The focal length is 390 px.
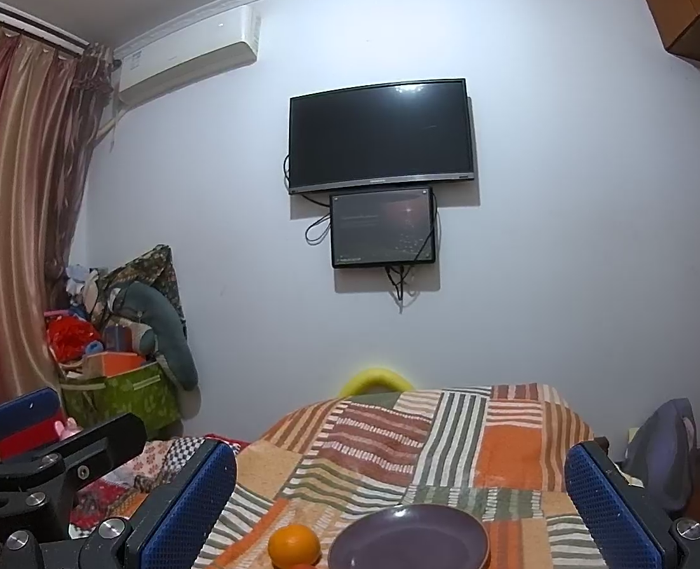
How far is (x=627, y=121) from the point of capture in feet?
4.118

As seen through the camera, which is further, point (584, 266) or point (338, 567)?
point (584, 266)

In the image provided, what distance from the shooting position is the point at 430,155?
4.606 ft

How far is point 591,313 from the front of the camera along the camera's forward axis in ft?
4.329

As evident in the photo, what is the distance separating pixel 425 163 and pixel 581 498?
1.433m

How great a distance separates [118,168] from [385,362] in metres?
1.777

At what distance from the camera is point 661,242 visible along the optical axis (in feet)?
4.046

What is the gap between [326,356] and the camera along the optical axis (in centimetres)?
158.3

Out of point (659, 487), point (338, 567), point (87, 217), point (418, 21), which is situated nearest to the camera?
point (338, 567)

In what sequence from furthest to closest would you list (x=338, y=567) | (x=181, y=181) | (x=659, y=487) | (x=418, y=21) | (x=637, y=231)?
(x=181, y=181) > (x=418, y=21) > (x=637, y=231) > (x=659, y=487) > (x=338, y=567)

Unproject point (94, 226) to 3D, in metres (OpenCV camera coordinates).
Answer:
(-1.471, -0.377, 1.903)

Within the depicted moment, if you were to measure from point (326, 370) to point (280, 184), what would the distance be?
79.9cm

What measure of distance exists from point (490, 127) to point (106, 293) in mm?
1818

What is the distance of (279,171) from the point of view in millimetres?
1619

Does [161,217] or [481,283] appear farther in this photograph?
[161,217]

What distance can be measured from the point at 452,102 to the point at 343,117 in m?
0.429

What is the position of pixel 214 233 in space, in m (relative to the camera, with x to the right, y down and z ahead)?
(-0.613, -0.242, 1.698)

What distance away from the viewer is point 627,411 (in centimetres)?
127.4

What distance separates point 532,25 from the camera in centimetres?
134.0

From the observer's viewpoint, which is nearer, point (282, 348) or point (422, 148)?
point (422, 148)

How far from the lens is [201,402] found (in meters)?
1.740

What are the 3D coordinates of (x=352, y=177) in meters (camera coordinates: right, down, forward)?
(0.004, -0.409, 1.471)

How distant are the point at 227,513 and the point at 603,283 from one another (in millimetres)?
1470
